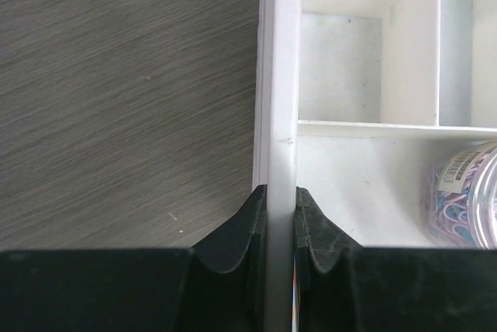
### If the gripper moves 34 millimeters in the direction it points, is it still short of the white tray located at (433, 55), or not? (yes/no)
Yes

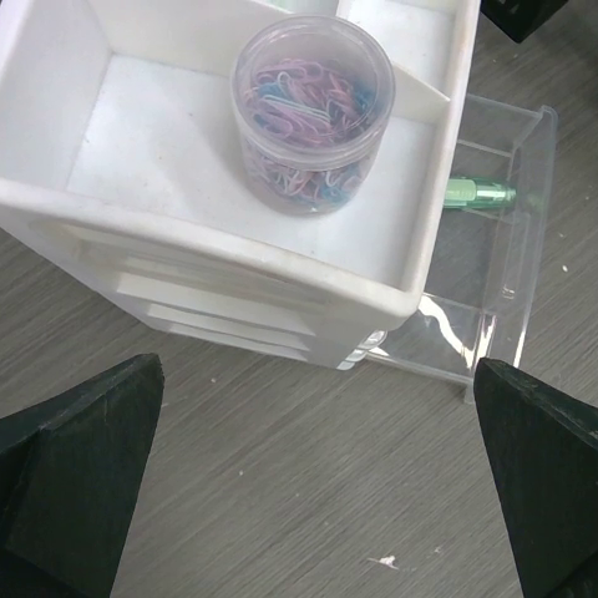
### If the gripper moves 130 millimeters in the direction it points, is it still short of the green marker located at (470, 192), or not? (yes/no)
Yes

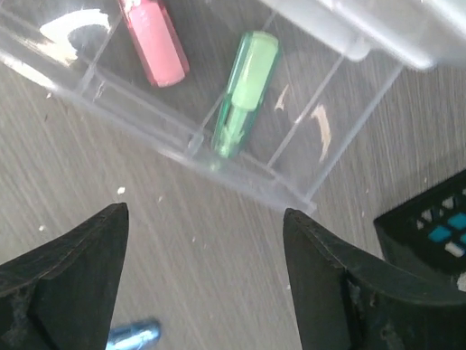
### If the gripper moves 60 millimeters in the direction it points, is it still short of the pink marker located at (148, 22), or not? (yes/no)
Yes

